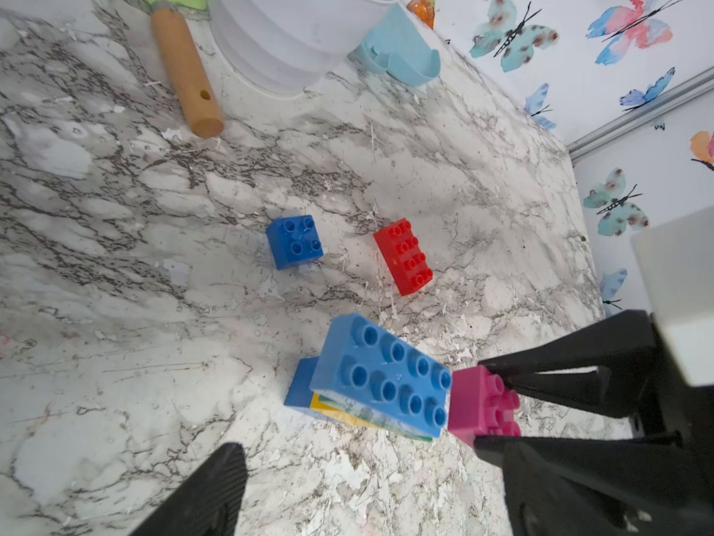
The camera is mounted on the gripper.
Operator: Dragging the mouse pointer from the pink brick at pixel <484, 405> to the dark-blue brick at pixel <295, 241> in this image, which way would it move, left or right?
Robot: Left.
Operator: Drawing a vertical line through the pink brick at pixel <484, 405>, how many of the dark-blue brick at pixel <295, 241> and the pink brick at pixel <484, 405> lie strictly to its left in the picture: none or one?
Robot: One.
